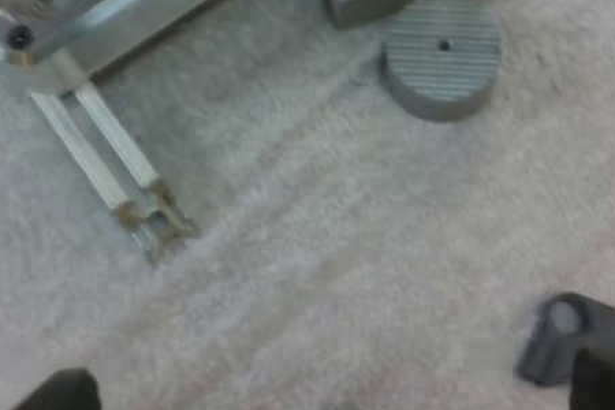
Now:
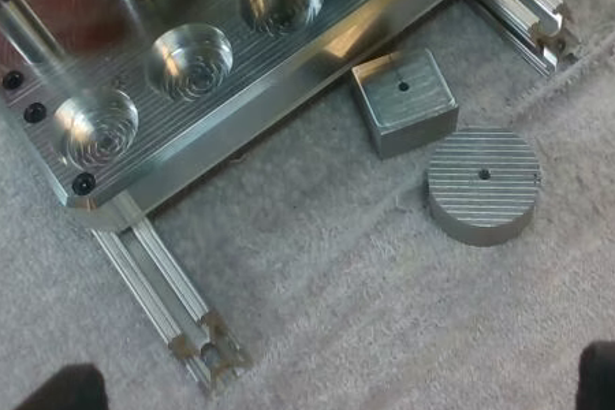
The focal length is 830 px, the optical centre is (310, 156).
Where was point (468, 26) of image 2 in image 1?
out of view
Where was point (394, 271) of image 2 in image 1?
[347, 144]
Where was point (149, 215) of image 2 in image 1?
[93, 78]
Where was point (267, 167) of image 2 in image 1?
[218, 34]
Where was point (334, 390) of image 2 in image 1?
[283, 261]
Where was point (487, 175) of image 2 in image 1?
[447, 46]
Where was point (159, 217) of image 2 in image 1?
[103, 84]
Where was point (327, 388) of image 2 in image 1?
[276, 259]
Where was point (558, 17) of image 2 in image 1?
out of view
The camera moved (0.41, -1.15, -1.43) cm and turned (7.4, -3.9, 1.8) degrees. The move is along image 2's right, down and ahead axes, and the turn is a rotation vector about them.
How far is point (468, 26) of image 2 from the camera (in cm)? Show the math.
Match in image 1: out of view, so can't triangulate
Depth by eye ~ 43.7 cm
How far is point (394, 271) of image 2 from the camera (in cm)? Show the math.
Match in image 1: (347, 144)
Lens distortion: small
Corrected for the turn = (347, 144) rotated by (-7.4, 3.9, -1.8) degrees = (406, 250)
Disparity in y = 250 - 271 = -21 px
Pixels from centre = 250 - 156 = 94 px
Depth = (focal length * move down - pixels from centre * move ahead) / disparity = (830 * (-1.15) - 94 * (-1.43)) / (-21) = (-954.5 - (-134.42)) / (-21) = -820.08 / (-21) = 39.1 cm
